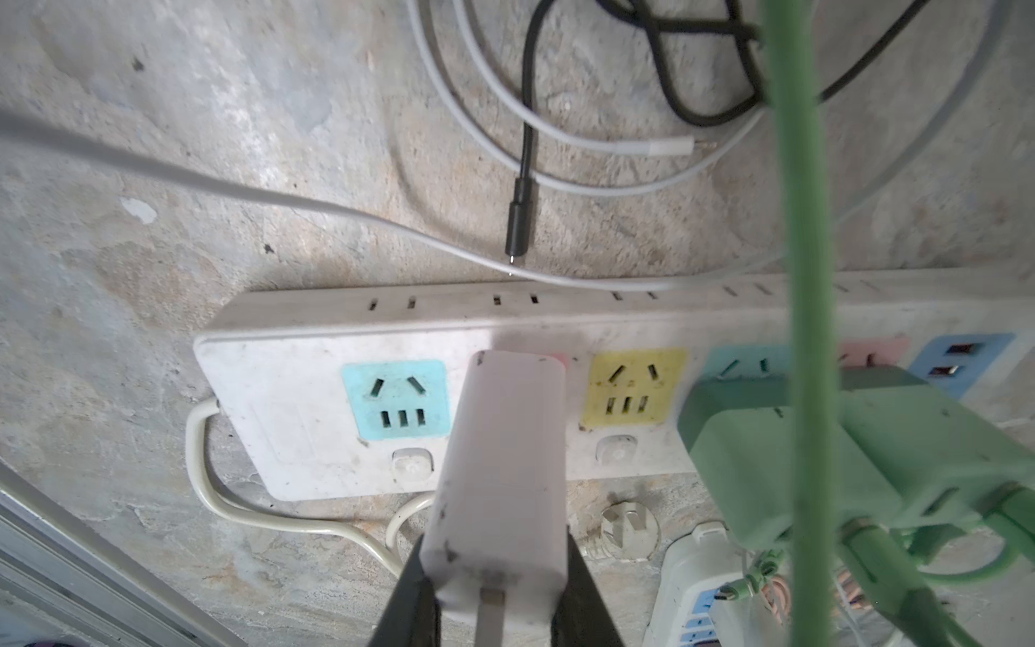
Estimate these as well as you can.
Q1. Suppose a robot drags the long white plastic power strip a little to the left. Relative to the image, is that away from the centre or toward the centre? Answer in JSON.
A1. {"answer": "away from the centre"}

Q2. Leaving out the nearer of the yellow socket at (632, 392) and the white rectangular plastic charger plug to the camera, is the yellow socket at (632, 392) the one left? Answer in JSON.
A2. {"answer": "yes"}

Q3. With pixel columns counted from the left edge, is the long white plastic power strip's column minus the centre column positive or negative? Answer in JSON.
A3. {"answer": "negative"}

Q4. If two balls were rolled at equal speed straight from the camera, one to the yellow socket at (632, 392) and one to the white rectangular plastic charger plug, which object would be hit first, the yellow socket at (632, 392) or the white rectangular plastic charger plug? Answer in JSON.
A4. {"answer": "the white rectangular plastic charger plug"}

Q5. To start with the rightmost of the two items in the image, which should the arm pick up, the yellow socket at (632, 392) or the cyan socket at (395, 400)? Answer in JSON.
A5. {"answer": "the yellow socket"}

